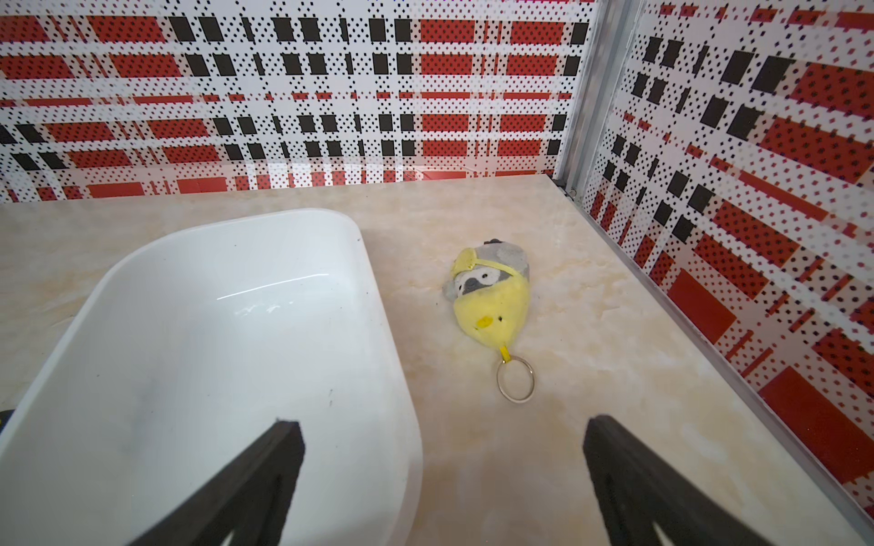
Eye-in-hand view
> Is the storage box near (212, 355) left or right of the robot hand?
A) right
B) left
B)
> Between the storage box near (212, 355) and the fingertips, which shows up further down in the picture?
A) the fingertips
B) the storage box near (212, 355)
A)
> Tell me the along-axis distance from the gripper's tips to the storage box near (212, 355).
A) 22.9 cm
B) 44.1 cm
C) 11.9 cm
C)
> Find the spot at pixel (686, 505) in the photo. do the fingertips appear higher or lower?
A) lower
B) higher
B)
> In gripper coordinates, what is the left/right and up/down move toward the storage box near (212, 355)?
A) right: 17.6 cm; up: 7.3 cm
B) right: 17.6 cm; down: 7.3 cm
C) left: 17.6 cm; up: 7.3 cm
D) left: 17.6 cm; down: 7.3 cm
D)
